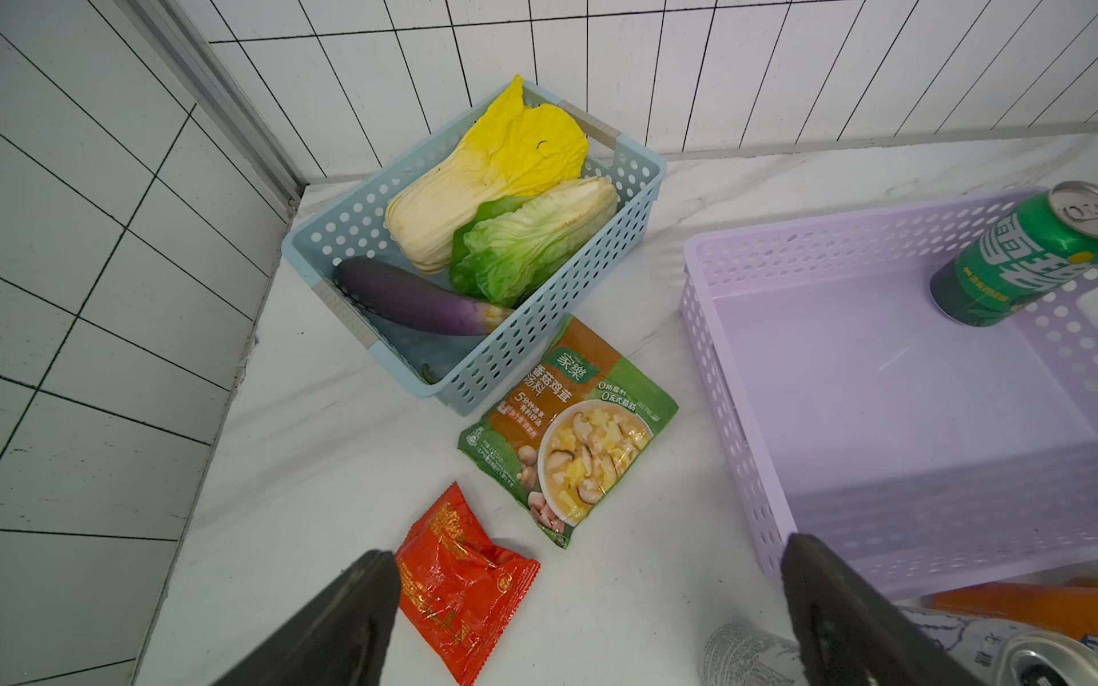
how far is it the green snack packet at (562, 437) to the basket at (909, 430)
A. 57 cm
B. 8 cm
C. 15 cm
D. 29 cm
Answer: D
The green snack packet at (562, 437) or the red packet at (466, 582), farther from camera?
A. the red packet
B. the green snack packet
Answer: B
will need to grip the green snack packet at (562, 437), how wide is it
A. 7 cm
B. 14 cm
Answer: B
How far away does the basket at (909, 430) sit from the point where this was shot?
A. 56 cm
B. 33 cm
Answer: B
